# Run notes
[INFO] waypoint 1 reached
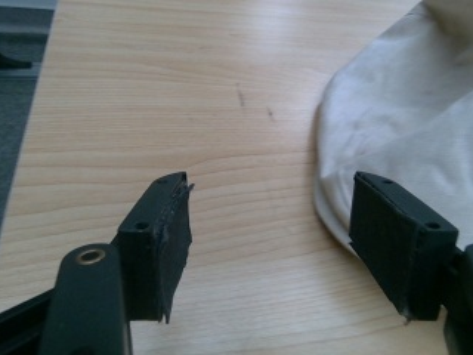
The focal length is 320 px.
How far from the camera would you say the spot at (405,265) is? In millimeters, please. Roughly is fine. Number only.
75
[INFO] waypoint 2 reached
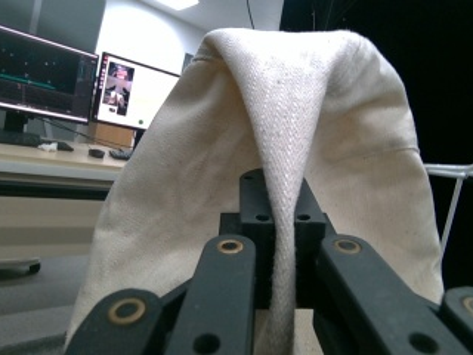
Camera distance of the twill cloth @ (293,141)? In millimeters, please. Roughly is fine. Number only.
94
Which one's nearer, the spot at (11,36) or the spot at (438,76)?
spot at (438,76)
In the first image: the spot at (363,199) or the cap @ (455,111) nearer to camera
spot at (363,199)
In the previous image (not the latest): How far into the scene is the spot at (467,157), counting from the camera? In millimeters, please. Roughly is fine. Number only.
152
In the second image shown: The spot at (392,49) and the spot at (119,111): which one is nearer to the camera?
spot at (392,49)
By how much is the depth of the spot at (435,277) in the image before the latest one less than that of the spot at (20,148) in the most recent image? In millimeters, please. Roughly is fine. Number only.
1254
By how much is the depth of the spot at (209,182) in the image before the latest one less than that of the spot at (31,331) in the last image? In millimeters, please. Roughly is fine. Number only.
1151
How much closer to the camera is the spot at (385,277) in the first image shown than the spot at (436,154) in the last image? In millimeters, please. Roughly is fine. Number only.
1082
